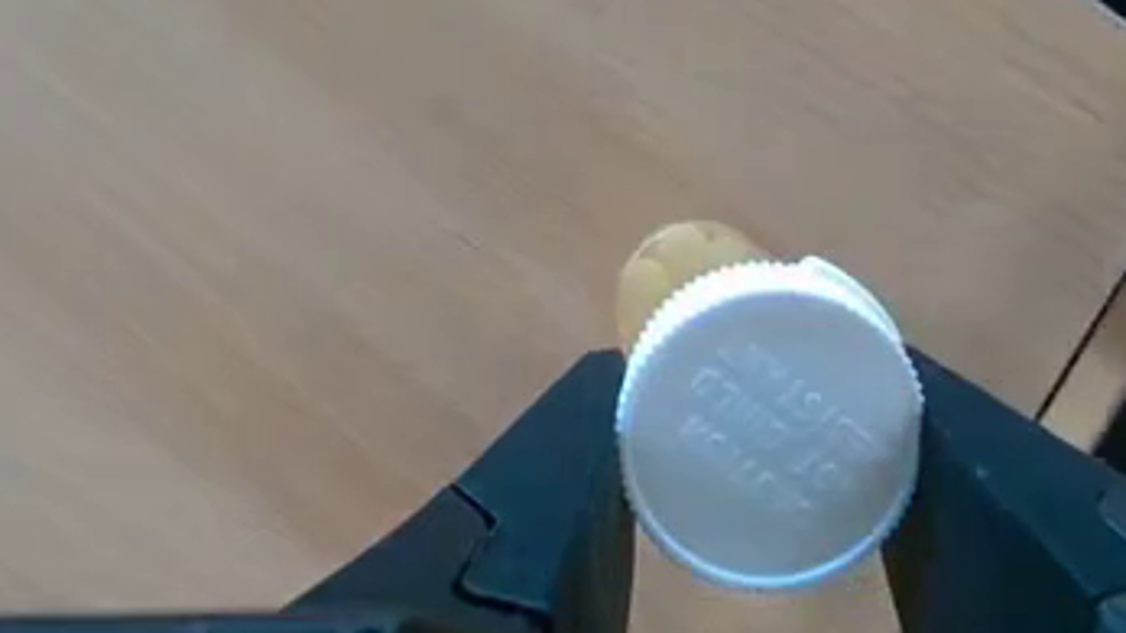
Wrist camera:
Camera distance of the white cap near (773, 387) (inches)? Around 3.3 in
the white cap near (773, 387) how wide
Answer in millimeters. Around 25 mm
